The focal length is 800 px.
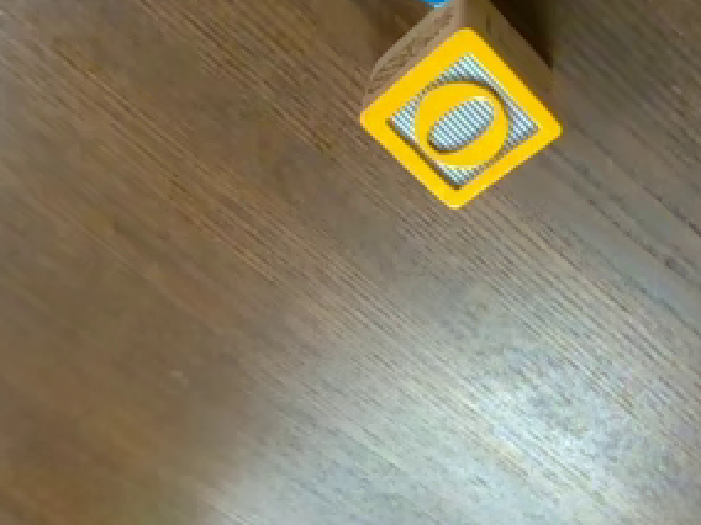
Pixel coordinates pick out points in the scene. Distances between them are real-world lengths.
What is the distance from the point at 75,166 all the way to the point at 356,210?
79 millimetres

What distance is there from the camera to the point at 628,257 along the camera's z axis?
0.211 meters

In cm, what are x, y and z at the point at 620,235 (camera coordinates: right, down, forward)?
(6.9, -0.7, 20.7)

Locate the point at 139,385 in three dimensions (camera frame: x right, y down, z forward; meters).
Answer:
(-0.071, 0.041, 0.267)

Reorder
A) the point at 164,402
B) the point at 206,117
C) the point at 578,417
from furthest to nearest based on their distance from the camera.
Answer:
the point at 164,402 > the point at 578,417 > the point at 206,117

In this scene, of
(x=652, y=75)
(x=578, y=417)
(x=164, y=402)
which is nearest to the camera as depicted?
(x=652, y=75)

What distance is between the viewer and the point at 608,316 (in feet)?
0.731

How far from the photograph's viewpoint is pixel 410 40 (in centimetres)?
17.1

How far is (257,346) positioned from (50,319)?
68mm

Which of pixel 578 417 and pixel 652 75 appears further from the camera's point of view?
pixel 578 417

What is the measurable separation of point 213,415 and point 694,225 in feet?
0.524

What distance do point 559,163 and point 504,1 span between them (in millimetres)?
43

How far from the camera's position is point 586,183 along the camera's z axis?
20.0 centimetres

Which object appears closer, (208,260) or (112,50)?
(112,50)

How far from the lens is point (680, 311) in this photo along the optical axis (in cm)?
21.8

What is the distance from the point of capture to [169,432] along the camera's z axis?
278mm

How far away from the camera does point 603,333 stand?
8.91 inches

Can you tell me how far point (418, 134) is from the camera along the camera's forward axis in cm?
16.6

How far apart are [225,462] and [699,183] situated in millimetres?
178

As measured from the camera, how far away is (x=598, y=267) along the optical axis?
0.214 metres

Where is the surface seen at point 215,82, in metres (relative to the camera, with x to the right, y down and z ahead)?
(-0.034, -0.045, 0.199)

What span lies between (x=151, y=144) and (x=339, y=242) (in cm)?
5.7
